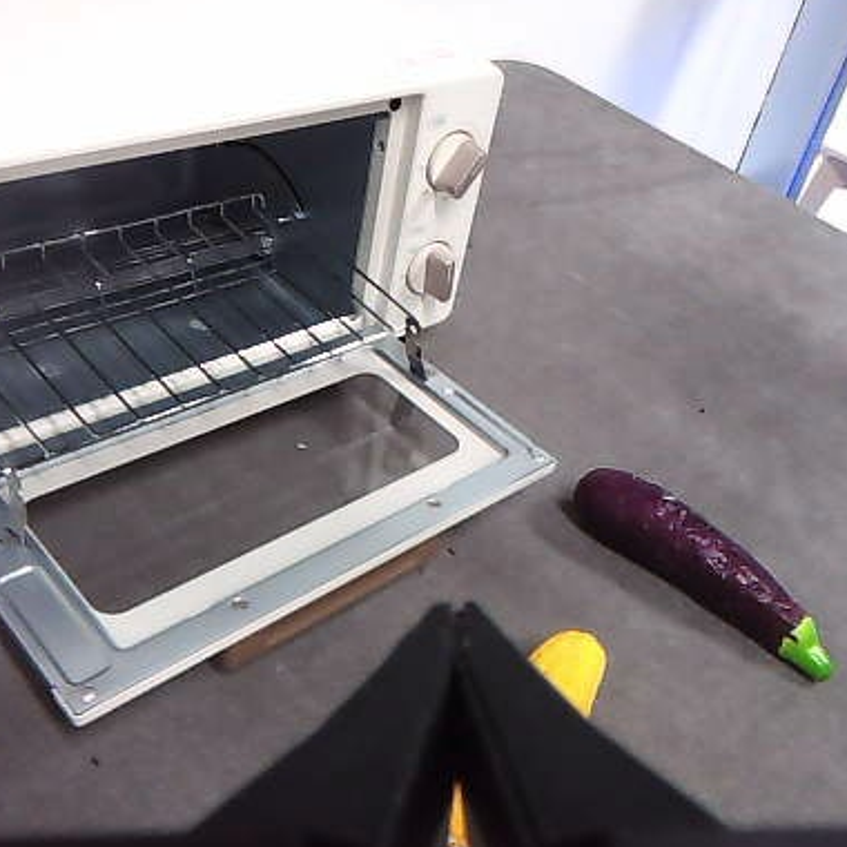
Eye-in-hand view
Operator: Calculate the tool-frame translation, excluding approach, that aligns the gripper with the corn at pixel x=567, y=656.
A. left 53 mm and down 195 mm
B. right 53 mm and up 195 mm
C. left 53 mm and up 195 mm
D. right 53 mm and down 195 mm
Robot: D
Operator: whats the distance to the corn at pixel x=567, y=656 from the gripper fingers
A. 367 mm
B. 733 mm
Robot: A
